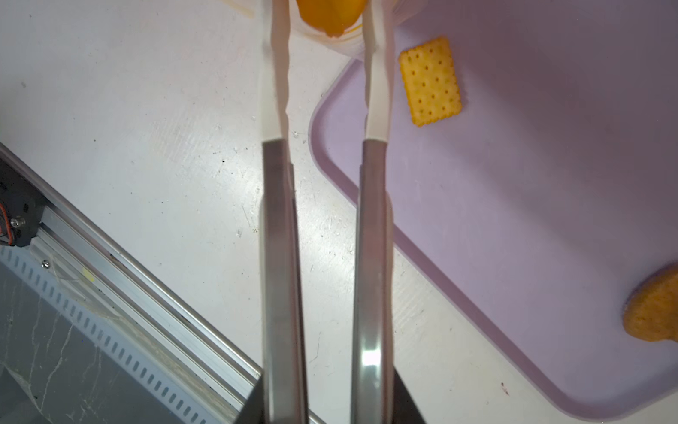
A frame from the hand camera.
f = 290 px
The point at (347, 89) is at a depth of 0.217 m.
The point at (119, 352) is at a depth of 0.332 m.
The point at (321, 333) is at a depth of 0.275 m.
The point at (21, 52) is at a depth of 0.268 m.
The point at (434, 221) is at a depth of 0.227 m.
